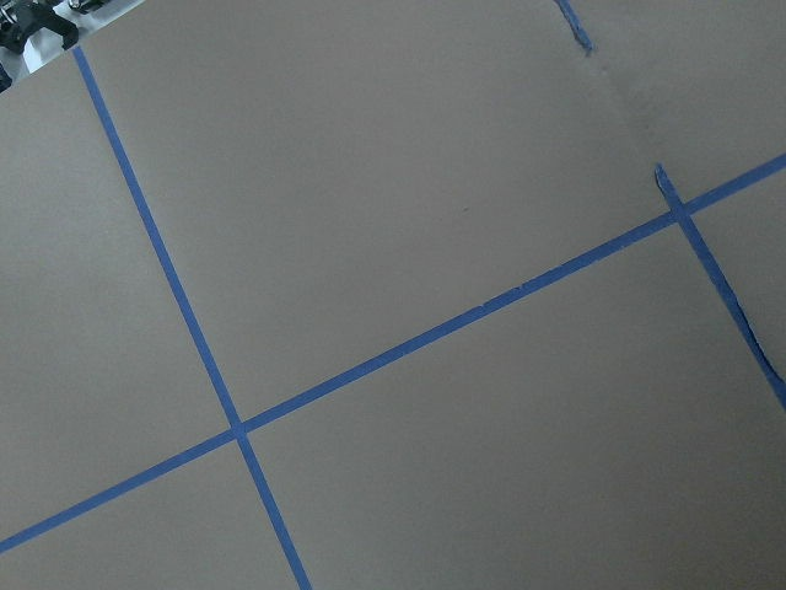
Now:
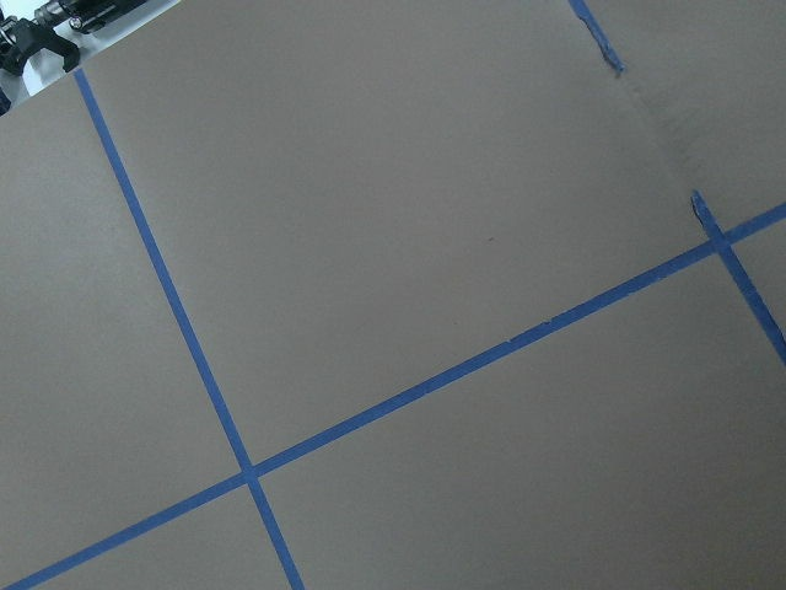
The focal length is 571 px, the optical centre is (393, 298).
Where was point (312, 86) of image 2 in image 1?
[299, 64]
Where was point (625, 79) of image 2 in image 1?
[595, 57]
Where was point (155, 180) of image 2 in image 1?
[150, 153]
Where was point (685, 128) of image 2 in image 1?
[650, 104]
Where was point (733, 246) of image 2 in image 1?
[693, 216]
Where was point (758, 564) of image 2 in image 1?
[710, 513]
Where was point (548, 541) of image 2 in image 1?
[516, 491]
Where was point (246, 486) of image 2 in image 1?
[235, 441]
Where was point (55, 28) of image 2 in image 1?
[55, 8]
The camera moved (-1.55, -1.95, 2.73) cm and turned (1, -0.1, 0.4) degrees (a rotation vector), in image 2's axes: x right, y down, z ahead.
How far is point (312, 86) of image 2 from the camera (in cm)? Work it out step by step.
In image 1: (299, 64)
Lens distortion: small
With the camera's turn undone = (299, 64) rotated by (-1, 0.1, -0.4) degrees = (299, 76)
Disparity in x = 299 - 312 = -13 px
Pixels from centre = 299 - 393 = -94 px
Depth = (focal length · move right - pixels from centre · move ahead) / disparity = (571 · (-1.55) - (-94) · 2.73) / (-13) = (-885.05 - (-256.62)) / (-13) = -628.43 / (-13) = 48.3 cm
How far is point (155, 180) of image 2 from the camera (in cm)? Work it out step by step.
In image 1: (150, 153)
Lens distortion: small
With the camera's turn undone = (150, 153) rotated by (-1, 0.1, -0.4) degrees = (151, 165)
Disparity in y = 165 - 180 = -15 px
Pixels from centre = 165 - 298 = -133 px
Depth = (focal length · move down - pixels from centre · move ahead) / disparity = (571 · (-1.95) - (-133) · 2.73) / (-15) = (-1113.45 - (-363.09)) / (-15) = -750.36 / (-15) = 50.0 cm
